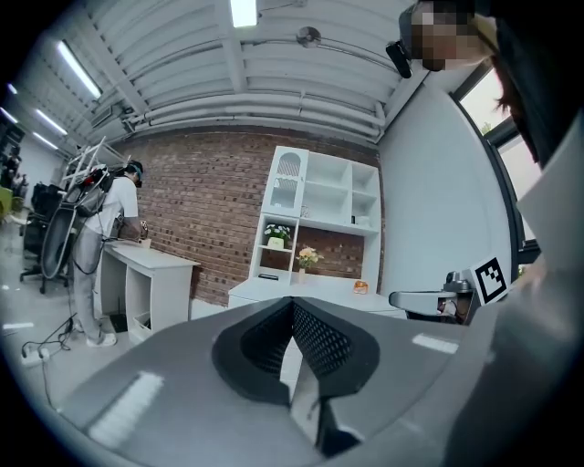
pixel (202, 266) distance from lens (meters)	1.2
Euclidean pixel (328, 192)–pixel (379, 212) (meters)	0.5
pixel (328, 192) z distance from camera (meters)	1.2
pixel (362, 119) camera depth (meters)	1.2
